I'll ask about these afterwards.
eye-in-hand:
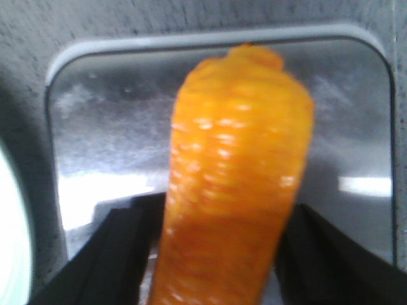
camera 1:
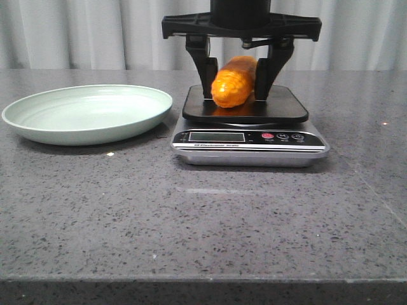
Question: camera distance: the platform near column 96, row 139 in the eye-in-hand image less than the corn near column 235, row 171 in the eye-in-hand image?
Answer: no

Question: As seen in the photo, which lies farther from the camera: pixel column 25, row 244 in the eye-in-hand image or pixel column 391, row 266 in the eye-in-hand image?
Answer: pixel column 25, row 244 in the eye-in-hand image

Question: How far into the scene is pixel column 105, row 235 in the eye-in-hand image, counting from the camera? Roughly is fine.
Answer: approximately 9 centimetres

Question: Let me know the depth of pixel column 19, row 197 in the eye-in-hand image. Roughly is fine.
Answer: approximately 14 centimetres

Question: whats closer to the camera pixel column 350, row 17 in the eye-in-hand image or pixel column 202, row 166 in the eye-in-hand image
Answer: pixel column 202, row 166 in the eye-in-hand image

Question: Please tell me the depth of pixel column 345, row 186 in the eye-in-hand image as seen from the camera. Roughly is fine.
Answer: approximately 13 centimetres

